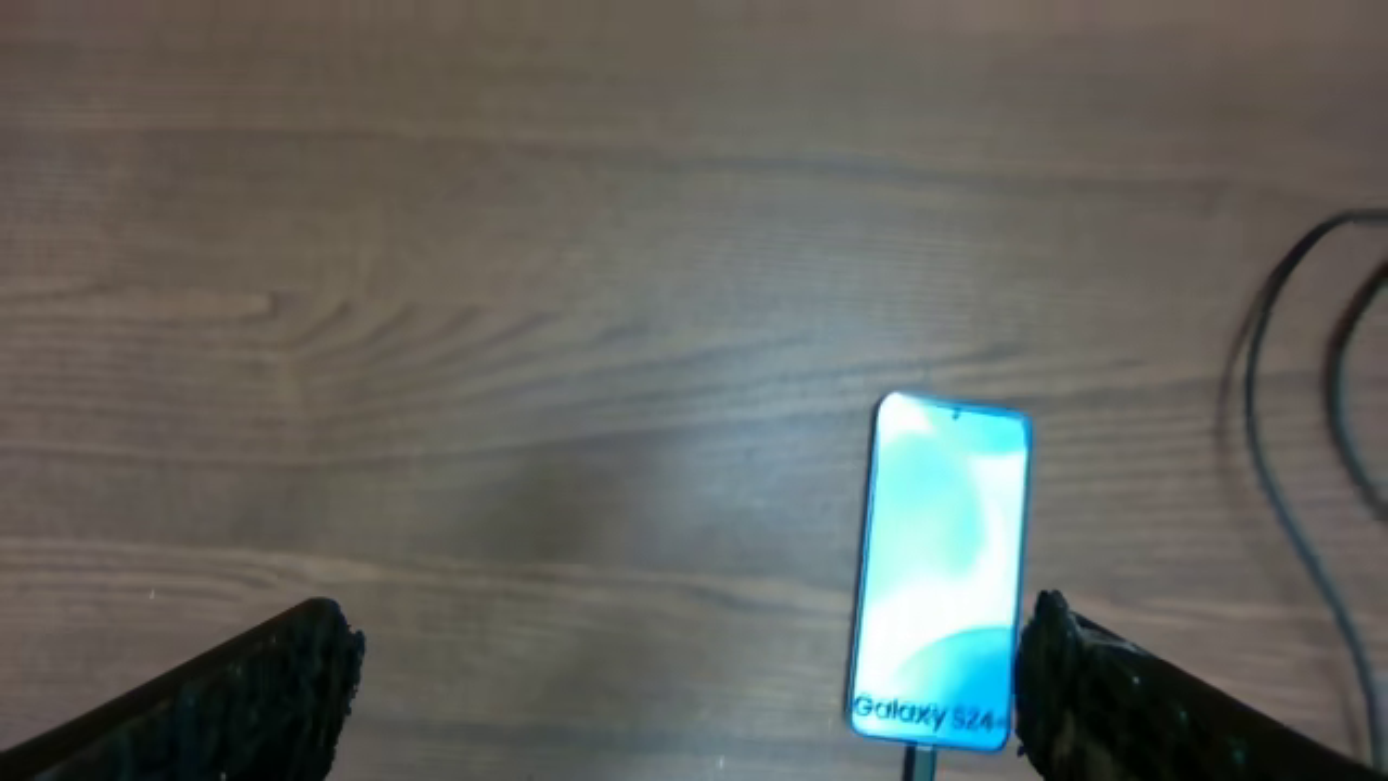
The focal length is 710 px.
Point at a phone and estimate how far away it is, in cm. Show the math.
Location: (950, 447)
Opposite edges: (860, 565), (1020, 578)
Apparent size = √((1020 − 860)² + (578 − 565)²) = 161 px
Real size ≈ 7.6 cm
Depth = focal length × real size ÷ apparent size = 710 × 7.6 ÷ 161 = 33.5 cm
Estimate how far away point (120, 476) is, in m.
0.330
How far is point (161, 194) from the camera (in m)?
0.349
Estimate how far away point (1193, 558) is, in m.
0.345
